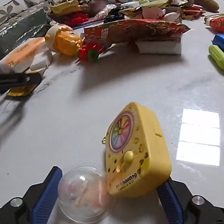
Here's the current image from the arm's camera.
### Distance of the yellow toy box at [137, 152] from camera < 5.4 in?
Yes

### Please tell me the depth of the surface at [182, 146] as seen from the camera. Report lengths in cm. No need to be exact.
13 cm

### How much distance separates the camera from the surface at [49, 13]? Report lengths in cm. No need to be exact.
47 cm

